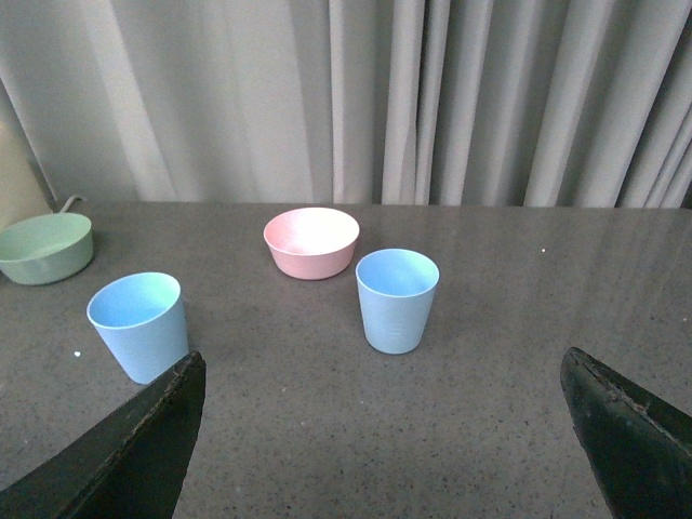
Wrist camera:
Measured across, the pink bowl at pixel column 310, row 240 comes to eleven centimetres.
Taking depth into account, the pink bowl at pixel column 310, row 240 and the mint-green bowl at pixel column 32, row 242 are thirty-eight centimetres apart.
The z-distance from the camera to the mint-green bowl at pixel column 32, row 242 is fifty-eight centimetres.
